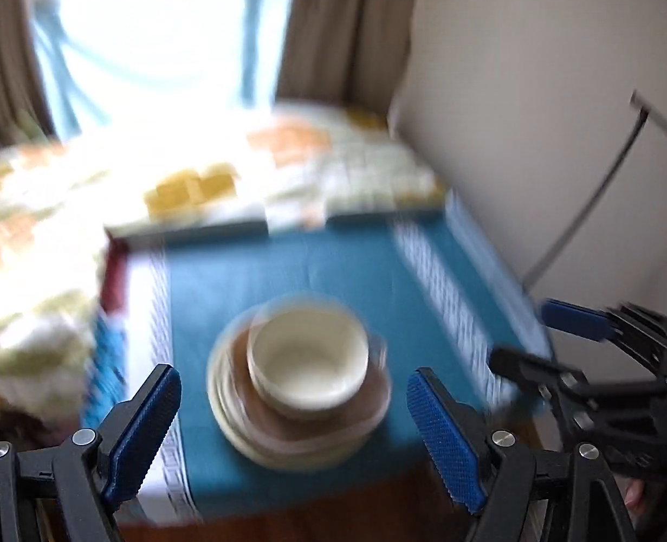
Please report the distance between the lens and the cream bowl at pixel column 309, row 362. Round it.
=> 34 centimetres
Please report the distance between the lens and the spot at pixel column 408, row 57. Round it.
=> 129 centimetres
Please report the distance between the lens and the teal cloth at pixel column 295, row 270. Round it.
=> 51 centimetres
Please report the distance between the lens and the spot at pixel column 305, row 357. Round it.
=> 34 centimetres
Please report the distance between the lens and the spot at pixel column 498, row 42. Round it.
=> 82 centimetres
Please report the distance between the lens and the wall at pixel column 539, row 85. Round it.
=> 74 centimetres
